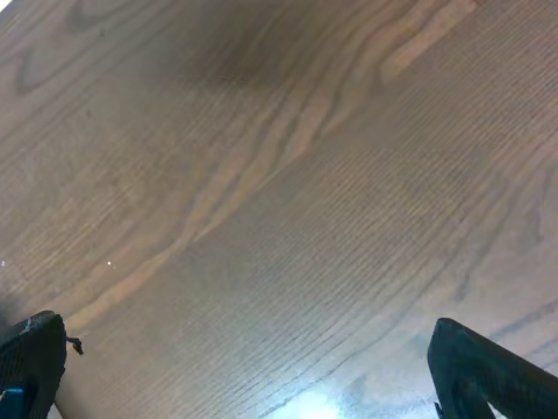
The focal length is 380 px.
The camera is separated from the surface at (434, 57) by 34 cm.
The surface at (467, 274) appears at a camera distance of 32 cm.
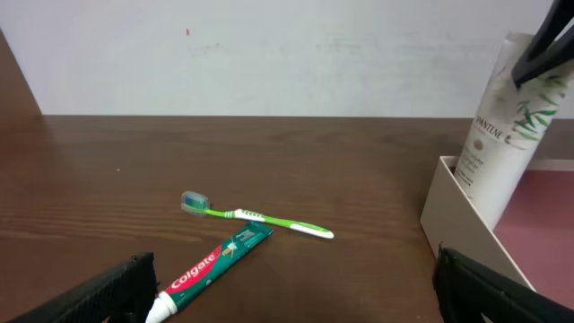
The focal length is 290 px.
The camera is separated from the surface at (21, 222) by 35 cm.
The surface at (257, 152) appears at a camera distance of 49 cm.
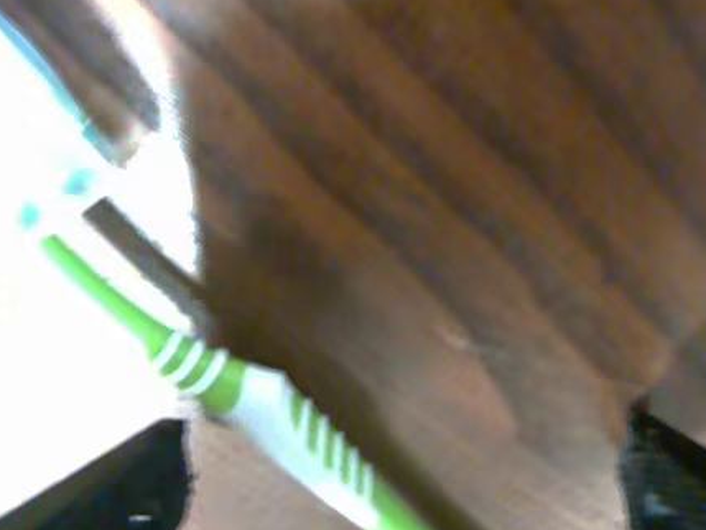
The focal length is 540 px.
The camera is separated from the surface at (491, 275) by 8 cm.
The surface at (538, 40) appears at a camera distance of 6 cm.
